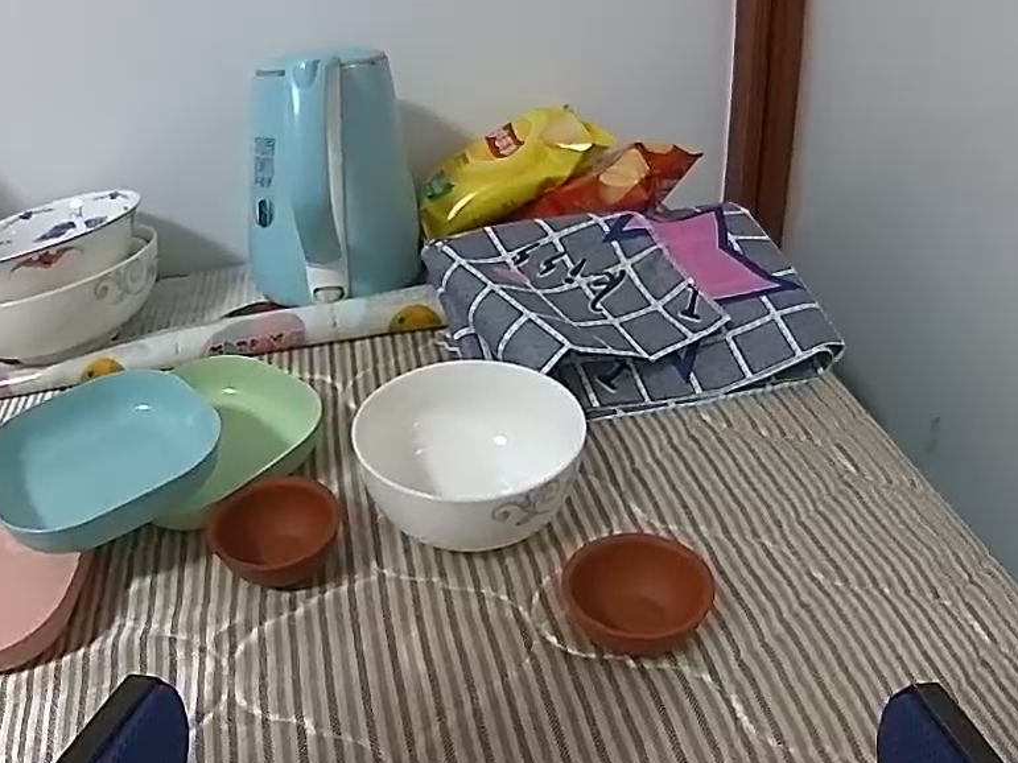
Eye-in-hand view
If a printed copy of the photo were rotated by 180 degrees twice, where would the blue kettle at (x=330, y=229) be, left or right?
left
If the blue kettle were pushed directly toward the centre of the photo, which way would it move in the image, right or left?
right
